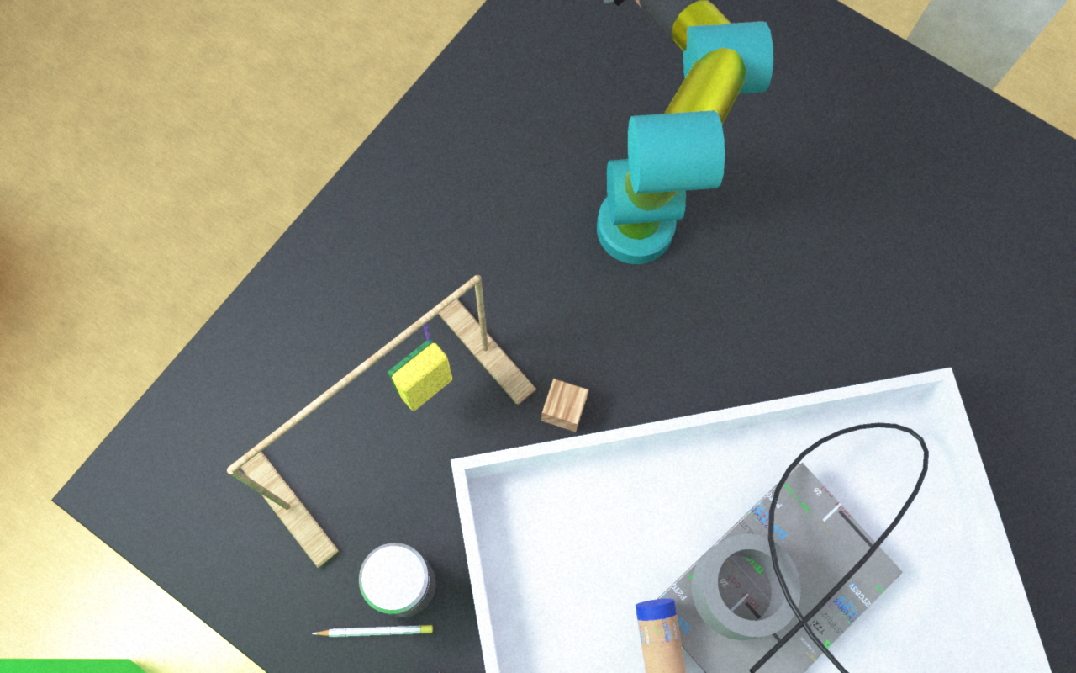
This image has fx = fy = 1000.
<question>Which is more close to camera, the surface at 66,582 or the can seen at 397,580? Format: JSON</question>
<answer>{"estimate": "can seen at 397,580"}</answer>
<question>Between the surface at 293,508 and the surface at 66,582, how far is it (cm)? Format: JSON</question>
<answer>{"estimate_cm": 90.4}</answer>
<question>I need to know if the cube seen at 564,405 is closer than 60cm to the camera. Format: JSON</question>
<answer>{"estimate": false}</answer>
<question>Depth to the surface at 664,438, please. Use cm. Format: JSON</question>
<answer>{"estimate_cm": 119.4}</answer>
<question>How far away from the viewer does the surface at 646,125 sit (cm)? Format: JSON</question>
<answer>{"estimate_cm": 96.8}</answer>
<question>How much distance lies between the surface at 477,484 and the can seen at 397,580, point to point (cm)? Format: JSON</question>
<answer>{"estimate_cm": 18.0}</answer>
